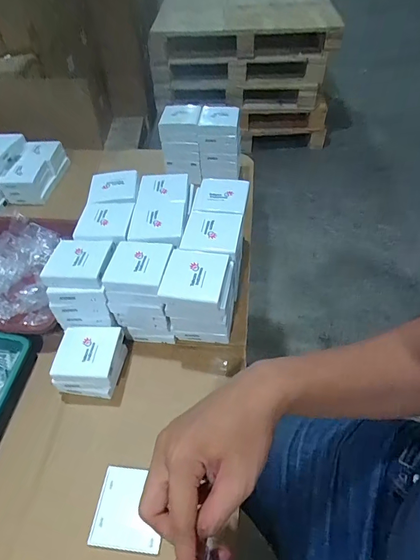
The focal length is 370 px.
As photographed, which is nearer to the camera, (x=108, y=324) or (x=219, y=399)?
(x=219, y=399)

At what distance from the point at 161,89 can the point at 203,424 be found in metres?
1.897

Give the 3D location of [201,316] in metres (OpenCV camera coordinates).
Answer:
(-0.012, 0.053, 0.536)

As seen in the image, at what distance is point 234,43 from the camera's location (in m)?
1.469

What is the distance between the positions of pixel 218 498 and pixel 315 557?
0.685ft

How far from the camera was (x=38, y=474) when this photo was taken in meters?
0.513

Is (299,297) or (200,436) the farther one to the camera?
(299,297)

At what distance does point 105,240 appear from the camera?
1.878 ft

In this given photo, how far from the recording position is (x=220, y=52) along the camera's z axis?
1499mm

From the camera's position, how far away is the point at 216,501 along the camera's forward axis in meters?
0.272

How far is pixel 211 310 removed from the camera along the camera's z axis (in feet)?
1.670

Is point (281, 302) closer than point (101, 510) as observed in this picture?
No

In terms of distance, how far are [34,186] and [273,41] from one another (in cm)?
145.3

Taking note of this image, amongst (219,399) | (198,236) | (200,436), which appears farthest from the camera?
(198,236)

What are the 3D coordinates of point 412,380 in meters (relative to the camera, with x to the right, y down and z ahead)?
(0.197, 0.097, 0.360)

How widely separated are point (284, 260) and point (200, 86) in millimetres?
952

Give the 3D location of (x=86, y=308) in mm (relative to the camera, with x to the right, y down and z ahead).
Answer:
(-184, 42, 555)

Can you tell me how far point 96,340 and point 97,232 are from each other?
166 mm

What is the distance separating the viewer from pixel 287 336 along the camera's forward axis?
144.4 cm

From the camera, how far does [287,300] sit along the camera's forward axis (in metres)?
1.554

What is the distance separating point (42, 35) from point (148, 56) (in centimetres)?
58.5

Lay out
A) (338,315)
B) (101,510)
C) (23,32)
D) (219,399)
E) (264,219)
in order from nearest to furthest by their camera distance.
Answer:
1. (219,399)
2. (101,510)
3. (23,32)
4. (338,315)
5. (264,219)

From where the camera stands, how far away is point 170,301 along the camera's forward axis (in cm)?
50.9
